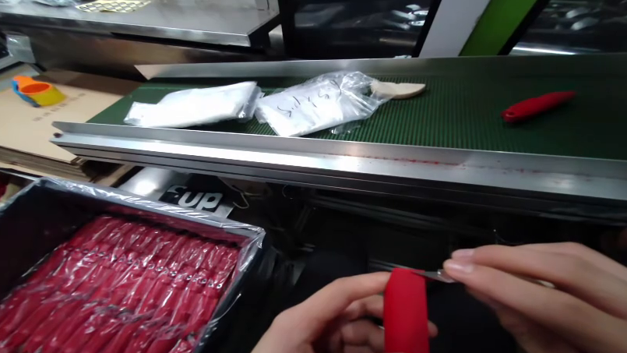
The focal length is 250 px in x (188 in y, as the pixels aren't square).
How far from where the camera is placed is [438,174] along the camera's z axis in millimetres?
330

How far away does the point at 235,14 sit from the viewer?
0.560 meters

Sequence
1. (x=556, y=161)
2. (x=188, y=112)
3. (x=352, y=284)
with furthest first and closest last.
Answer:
(x=188, y=112), (x=556, y=161), (x=352, y=284)

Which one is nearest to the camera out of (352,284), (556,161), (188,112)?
(352,284)

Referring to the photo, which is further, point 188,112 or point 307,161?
point 188,112

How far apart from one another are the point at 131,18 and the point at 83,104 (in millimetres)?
396

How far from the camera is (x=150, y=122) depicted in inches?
19.65

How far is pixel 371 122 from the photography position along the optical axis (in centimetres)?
43.4

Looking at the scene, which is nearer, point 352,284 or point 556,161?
point 352,284

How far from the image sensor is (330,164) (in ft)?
1.181

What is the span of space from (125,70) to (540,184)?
1.214 metres

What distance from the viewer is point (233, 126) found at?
1.621ft

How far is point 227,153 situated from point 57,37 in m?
0.912

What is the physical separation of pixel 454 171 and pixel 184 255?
57.8cm

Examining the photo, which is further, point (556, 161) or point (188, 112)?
point (188, 112)

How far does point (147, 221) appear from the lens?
23.86 inches

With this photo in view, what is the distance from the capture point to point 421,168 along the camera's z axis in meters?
0.340

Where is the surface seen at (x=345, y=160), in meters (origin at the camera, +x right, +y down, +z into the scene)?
(0.048, -0.032, 0.365)

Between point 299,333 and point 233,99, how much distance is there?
1.596ft

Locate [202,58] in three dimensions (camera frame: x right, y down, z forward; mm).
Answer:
(-318, -452, 726)

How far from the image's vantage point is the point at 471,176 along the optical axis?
1.049ft

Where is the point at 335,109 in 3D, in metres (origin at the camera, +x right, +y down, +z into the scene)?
(0.040, -0.164, 0.455)

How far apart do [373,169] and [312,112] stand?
0.202m
